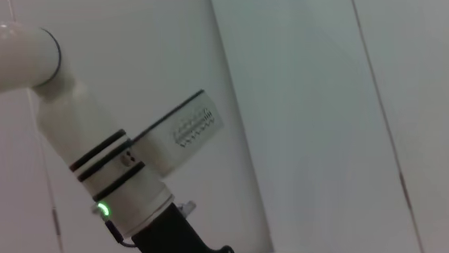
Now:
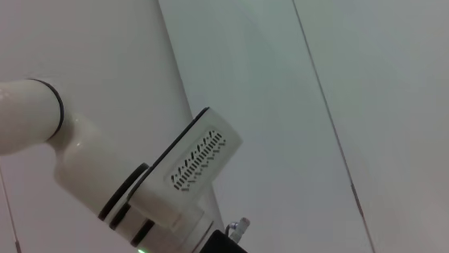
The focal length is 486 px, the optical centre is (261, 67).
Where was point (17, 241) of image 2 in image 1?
[54, 208]
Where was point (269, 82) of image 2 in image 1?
[315, 57]
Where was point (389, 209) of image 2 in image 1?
[445, 205]
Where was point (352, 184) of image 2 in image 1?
[404, 174]
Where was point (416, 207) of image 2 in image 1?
out of view
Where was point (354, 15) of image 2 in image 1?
out of view
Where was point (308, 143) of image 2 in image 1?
[356, 126]
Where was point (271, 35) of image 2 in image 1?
[320, 6]
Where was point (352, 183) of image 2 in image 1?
[403, 173]
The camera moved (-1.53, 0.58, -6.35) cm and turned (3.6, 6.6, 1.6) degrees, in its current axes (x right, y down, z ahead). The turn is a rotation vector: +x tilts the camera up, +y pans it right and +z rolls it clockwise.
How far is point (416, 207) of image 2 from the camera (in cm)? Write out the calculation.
In image 1: out of view, so can't triangulate
Estimated depth ≈ 65.1 cm
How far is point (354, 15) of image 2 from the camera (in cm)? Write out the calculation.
In image 1: out of view, so can't triangulate
Estimated depth ≈ 68.3 cm
